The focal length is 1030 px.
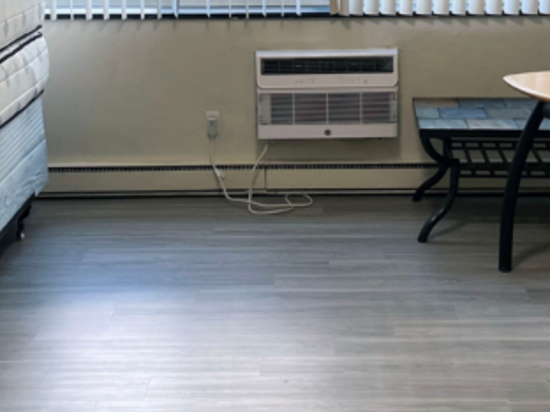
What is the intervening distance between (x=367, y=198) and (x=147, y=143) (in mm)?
1021

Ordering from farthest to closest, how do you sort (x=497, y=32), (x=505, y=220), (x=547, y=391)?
1. (x=497, y=32)
2. (x=505, y=220)
3. (x=547, y=391)

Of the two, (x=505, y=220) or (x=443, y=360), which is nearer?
(x=443, y=360)

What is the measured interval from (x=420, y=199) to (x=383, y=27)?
78 cm

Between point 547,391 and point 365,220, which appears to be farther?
point 365,220

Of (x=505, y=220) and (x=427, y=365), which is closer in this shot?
(x=427, y=365)

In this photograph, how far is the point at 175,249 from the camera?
4.00 metres

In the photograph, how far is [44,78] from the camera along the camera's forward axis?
4.13 metres

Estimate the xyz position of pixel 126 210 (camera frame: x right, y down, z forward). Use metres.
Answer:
(-0.65, 0.02, 4.50)

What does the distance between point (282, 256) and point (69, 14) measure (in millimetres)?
1493

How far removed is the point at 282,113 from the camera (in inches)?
177

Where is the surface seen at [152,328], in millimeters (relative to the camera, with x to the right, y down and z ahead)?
(-383, 382, 3269)

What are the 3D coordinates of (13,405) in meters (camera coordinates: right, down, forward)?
(-0.70, 0.53, 2.81)

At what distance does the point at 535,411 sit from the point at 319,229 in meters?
1.63

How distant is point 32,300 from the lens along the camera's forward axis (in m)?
3.52

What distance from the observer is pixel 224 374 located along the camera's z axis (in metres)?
2.95

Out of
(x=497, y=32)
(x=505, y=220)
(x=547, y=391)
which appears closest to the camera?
(x=547, y=391)

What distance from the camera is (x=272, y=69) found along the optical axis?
4.45 m

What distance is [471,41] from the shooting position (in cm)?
445

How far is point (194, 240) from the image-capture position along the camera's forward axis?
4.09 m

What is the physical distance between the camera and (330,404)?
9.08 feet

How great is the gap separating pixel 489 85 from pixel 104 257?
1.85 meters

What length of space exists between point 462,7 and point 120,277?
1888mm
